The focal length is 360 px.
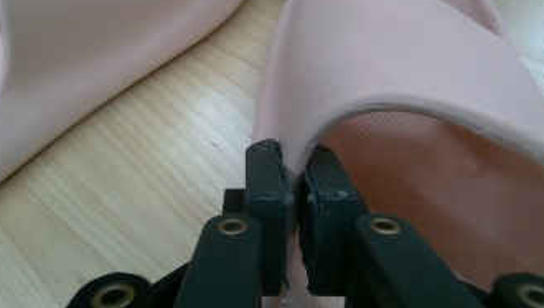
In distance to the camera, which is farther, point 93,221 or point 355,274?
point 93,221

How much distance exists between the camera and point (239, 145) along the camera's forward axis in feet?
0.551

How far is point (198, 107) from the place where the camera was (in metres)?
0.177

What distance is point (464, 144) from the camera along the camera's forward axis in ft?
0.468

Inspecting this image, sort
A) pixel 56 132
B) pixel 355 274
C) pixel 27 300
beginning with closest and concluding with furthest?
1. pixel 355 274
2. pixel 27 300
3. pixel 56 132

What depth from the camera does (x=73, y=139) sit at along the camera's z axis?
0.171 m

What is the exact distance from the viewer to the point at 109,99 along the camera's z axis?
179 millimetres

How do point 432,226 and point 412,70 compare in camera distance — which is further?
point 432,226

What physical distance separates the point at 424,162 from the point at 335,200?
0.288 ft

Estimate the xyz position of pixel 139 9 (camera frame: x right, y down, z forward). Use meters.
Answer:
(-0.057, -0.062, 0.151)

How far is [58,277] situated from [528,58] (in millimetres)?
243

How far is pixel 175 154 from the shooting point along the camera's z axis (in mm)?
167

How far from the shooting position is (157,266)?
148 millimetres

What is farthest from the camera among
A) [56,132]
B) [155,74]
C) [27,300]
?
[155,74]

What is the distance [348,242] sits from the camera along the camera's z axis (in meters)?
0.076

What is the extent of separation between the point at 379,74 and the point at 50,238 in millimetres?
151

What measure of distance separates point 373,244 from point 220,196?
3.97 inches

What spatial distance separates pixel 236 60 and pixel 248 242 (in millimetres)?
139

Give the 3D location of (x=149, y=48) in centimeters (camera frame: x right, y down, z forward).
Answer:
(-5.8, -5.0, 16.7)

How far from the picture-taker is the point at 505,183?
0.125 m

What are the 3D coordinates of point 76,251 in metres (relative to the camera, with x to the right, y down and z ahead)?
(-0.084, 0.042, 0.150)

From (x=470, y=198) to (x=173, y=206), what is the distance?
120mm
